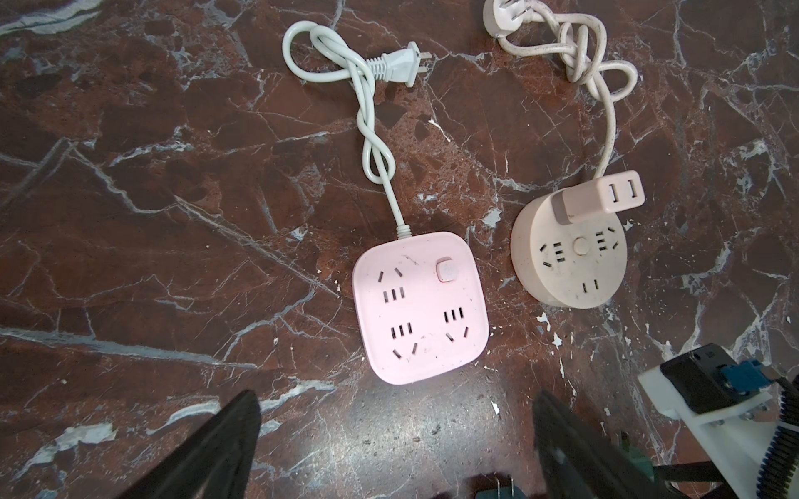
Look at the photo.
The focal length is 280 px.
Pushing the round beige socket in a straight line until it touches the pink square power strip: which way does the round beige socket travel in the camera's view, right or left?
left
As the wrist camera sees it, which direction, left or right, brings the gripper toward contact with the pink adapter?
right
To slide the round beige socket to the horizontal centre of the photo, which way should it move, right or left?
left
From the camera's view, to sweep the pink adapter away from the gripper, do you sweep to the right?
yes
